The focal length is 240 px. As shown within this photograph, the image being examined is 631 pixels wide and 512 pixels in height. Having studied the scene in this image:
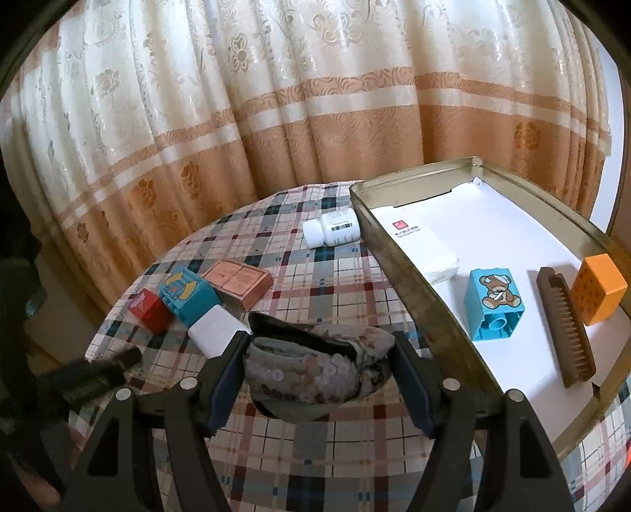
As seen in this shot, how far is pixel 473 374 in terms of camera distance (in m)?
0.09

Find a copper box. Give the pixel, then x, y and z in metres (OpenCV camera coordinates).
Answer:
[241, 282], at (-0.071, 0.010, 0.215)

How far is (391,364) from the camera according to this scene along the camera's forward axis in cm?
9.9

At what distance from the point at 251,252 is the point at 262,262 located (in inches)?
1.12

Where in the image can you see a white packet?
(426,248)

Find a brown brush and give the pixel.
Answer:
(566, 327)

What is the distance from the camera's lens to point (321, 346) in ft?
0.28

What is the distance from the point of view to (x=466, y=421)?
0.168ft

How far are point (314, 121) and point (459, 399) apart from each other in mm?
406

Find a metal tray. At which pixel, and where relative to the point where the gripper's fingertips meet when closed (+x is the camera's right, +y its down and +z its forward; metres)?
(398, 268), offset (0.056, -0.038, 0.036)

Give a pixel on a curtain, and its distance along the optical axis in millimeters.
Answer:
[276,118], 355 millimeters

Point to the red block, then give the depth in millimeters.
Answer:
[150, 309], 193 millimeters

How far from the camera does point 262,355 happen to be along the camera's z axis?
0.276ft

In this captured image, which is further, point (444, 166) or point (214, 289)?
point (444, 166)

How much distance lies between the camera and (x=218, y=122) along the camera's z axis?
351 millimetres

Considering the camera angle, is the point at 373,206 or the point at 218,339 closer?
the point at 218,339

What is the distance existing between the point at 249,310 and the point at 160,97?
45.2 centimetres

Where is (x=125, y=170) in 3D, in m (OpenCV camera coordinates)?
(-0.465, -0.244, 0.409)

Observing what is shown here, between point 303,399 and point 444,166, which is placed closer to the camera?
point 303,399

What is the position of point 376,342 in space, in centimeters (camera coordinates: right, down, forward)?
(2.4, 2.9, 9.3)

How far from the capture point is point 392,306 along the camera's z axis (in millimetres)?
184

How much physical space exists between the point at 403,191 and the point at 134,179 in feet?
1.95

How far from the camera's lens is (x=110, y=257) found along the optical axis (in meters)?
0.63
